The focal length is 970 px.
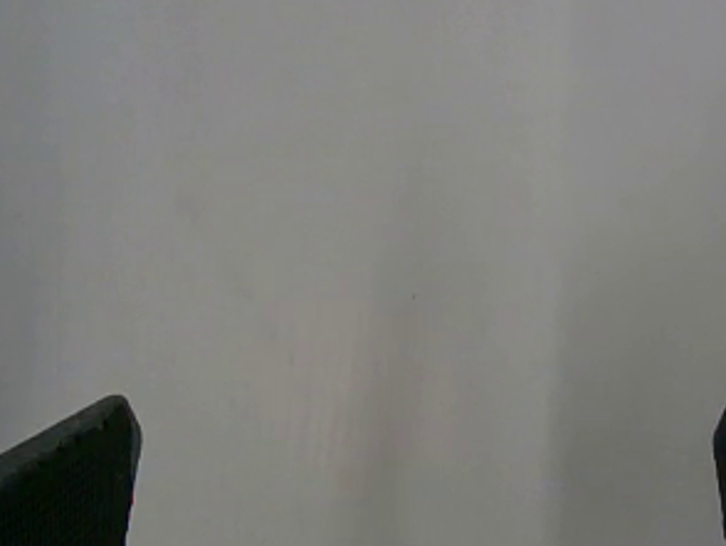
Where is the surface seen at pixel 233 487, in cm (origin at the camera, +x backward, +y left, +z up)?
(-31.6, 4.3, -7.1)

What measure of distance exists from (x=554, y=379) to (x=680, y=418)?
0.04 metres

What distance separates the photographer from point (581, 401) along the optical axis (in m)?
0.27

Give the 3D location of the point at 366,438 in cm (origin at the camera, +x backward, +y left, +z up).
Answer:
(-29.8, -0.1, -5.1)

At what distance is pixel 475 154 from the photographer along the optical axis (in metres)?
0.32

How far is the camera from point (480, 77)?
1.068 feet

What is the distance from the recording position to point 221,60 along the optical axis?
39.1 centimetres

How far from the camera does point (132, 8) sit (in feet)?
1.41

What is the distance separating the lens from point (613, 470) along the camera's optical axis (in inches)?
10.04

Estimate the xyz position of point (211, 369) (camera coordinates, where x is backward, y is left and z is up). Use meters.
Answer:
(-0.338, 0.052, -0.034)

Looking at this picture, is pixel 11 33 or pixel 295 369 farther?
pixel 11 33

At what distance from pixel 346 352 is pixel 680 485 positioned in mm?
115

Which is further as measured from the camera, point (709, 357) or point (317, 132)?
point (317, 132)

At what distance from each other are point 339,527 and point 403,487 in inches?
0.97

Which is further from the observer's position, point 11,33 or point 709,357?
point 11,33

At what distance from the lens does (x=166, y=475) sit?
0.33 meters

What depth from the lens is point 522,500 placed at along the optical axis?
0.27 m

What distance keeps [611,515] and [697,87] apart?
128 mm

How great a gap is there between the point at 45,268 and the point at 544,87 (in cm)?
21.4

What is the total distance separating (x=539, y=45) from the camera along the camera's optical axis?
31.8 centimetres

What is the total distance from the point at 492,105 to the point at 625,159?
0.170ft
